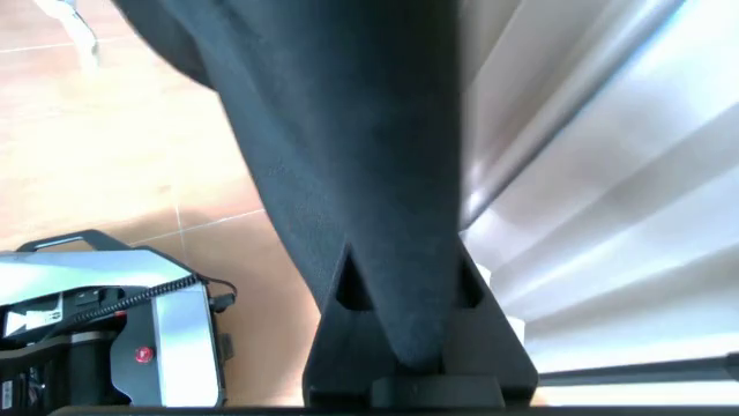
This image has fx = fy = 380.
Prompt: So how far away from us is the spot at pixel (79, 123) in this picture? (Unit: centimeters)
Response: 119.2 centimeters

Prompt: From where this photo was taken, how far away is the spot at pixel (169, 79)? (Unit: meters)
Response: 1.315 meters

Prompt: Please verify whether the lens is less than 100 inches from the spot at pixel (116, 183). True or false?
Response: true

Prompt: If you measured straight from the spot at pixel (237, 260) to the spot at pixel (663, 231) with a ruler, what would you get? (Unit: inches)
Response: 39.0 inches

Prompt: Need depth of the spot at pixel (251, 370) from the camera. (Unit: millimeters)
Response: 964 millimeters

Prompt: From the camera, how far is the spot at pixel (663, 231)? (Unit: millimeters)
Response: 573 millimeters

